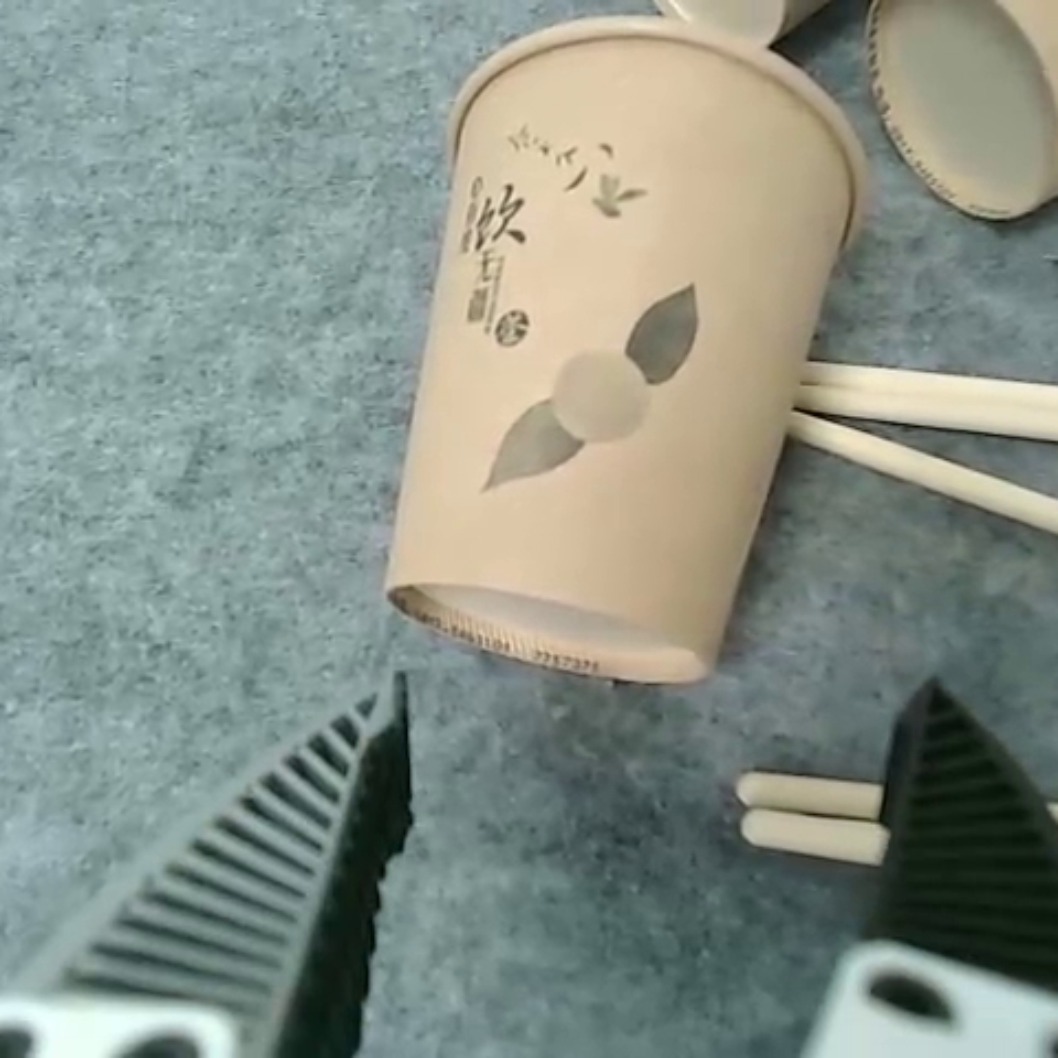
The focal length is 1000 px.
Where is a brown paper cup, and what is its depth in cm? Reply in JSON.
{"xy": [657, 203], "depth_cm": 13.2}
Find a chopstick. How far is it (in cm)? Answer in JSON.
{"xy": [1043, 512], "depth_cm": 15.7}
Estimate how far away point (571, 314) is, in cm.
13.1
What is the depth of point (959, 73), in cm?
17.0
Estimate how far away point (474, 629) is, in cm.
15.8
